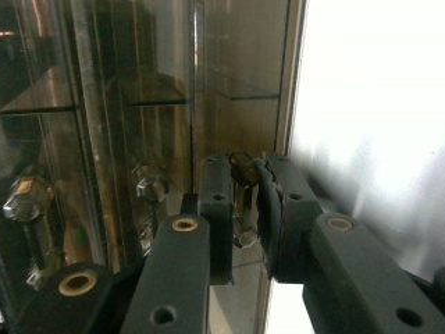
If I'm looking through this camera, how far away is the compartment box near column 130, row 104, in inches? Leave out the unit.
3.1
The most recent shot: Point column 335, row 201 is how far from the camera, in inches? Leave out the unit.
3.9
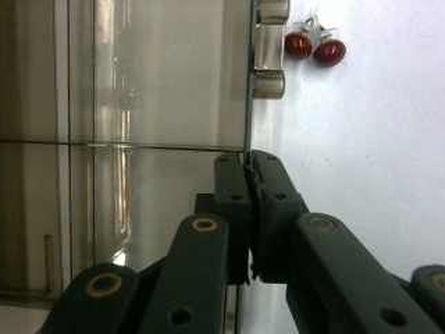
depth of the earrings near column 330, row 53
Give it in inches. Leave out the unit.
4.4
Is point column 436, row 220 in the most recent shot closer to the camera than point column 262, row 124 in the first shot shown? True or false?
False.
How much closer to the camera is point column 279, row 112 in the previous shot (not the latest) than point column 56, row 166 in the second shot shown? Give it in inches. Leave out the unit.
1.2
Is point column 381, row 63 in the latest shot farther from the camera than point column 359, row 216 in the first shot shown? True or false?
True.
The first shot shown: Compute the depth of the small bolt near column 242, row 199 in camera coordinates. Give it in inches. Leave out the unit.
3.9
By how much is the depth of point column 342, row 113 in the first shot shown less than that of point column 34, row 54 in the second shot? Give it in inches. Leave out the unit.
1.1
